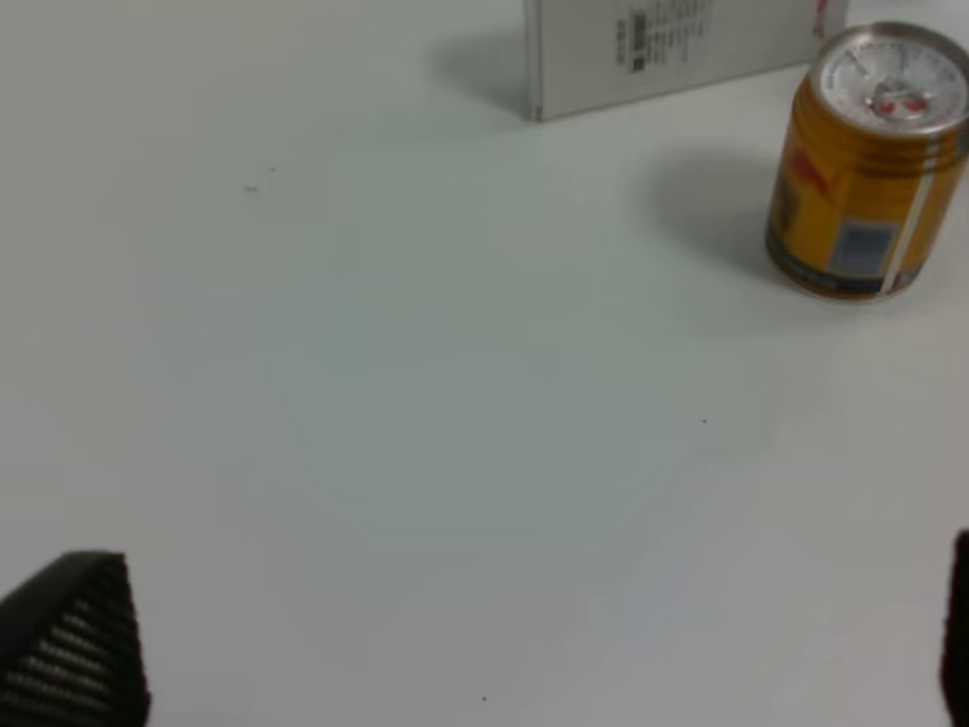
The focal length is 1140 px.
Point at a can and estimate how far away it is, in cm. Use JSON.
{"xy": [871, 164], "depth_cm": 38.9}
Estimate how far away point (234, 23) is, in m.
0.569
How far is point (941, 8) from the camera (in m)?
0.542
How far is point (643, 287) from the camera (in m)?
0.449
